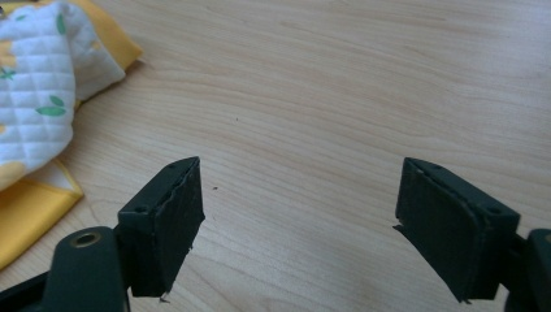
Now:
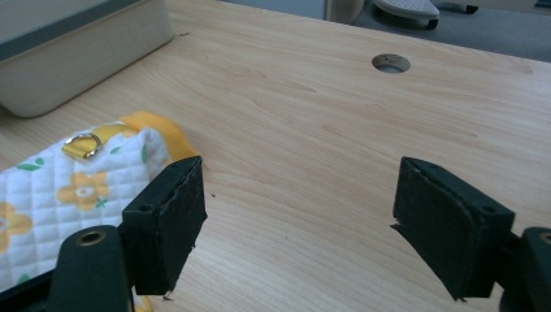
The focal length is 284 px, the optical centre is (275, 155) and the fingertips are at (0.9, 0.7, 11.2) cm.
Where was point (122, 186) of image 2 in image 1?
[33, 58]
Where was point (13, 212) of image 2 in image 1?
out of view
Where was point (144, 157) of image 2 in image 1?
[61, 29]
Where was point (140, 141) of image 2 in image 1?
[55, 10]
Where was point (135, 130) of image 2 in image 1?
[49, 2]
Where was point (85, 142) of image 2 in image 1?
out of view
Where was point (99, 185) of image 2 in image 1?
[3, 54]
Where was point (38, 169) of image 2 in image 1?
out of view
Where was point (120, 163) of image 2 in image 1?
[28, 31]
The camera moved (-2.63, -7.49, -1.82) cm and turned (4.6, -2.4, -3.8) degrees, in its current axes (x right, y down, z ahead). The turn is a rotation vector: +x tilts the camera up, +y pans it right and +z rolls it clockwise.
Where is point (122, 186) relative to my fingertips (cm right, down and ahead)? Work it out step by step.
Match in image 1: (33, 58)
Lens distortion: small
With the camera's turn undone = (33, 58) rotated by (-4.6, 2.4, 3.8) degrees = (64, 71)
Shift in y = 71 − 186 = -115 px
Pixels from centre = 71 − 155 = -84 px
Depth = (focal length × move down − pixels from centre × move ahead) ÷ shift = (284 × (-7.49) − (-84) × (-1.82)) ÷ (-115) = (-2127.16 − 152.88) ÷ (-115) = -2280.04 ÷ (-115) = 19.8 cm
Right of the camera = (x − centre x) × depth ÷ focal length = (122 − 275) × 19.8 ÷ 284 = -10.7 cm
Down from the camera = (y − centre y) × depth ÷ focal length = (186 − 155) × 19.8 ÷ 284 = 2.2 cm
Offset = (right, down, depth) − fingertips = (-10.7, 2.2, 19.8) − (0.9, 0.7, 11.2) = (-11.6, 1.5, 8.6) cm
Between the fingers? no
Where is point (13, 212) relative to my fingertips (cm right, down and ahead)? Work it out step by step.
Match in image 1: out of view, so can't triangulate
Depth ≈ 16.7 cm
Right of the camera = (x − centre x) × depth ÷ focal length = (13 − 275) × 16.7 ÷ 284 = -15.4 cm
Down from the camera = (y − centre y) × depth ÷ focal length = (212 − 155) × 16.7 ÷ 284 = 3.4 cm
Offset = (right, down, depth) − fingertips = (-15.4, 3.4, 16.7) − (0.9, 0.7, 11.2) = (-16.3, 2.7, 5.5) cm
Between the fingers? no
